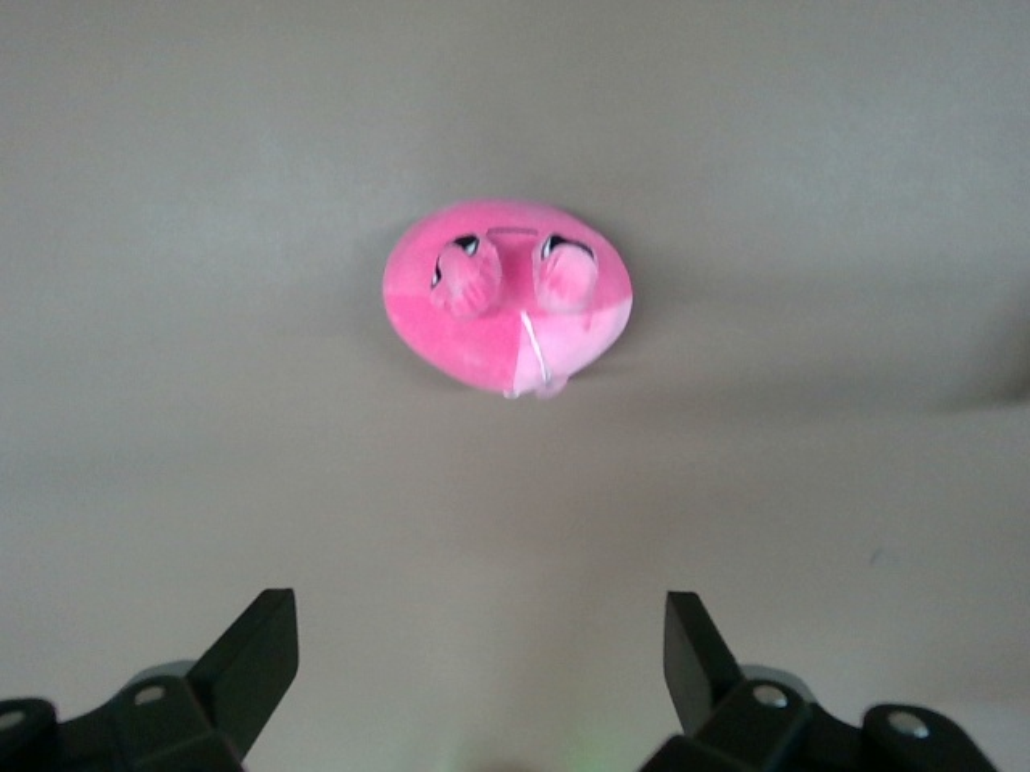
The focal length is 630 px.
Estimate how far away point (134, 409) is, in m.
0.59
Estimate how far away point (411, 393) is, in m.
0.58
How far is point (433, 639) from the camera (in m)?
0.64
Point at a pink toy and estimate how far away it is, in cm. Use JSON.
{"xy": [506, 293], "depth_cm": 41.1}
